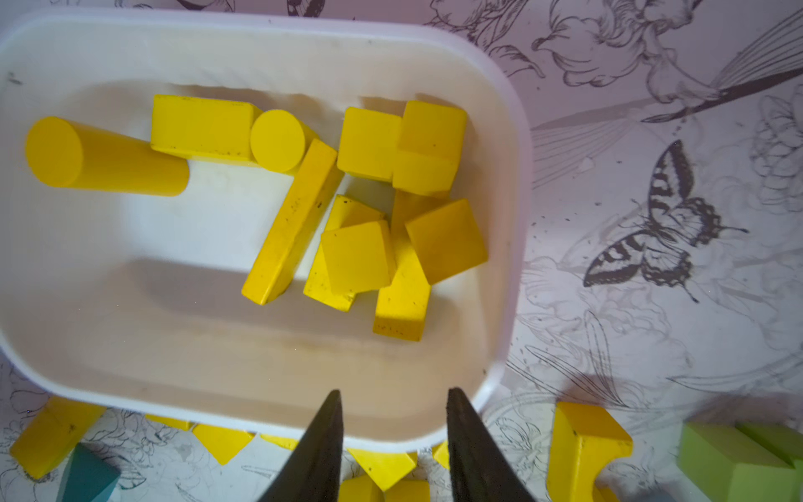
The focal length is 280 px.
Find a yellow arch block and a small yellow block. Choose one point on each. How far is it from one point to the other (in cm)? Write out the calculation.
Yellow arch block: pixel (589, 440), depth ≈ 15.3 cm
Small yellow block: pixel (316, 182), depth ≈ 15.0 cm
Offset in the image plane ≈ 19.7 cm
Depth offset = 15.3 - 15.0 = 0.3 cm
Total distance = √(offset in the image plane² + depth offset²) = √(19.7² + 0.3²) = 19.7 cm
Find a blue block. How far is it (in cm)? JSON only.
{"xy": [90, 478], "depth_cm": 20.5}
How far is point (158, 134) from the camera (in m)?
0.154
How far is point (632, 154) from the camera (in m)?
0.164
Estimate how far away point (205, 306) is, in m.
0.193
